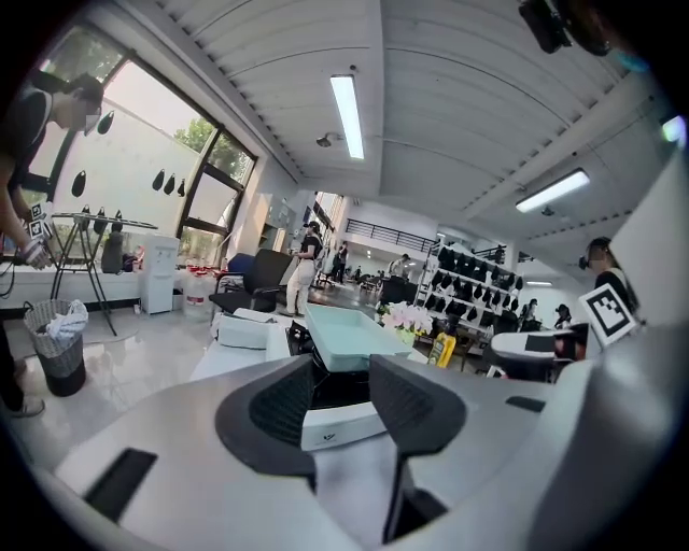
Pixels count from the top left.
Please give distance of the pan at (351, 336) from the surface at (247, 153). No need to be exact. Approx. 350cm
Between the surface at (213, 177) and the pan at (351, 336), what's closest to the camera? The pan at (351, 336)
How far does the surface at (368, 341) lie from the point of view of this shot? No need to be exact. Approx. 33cm
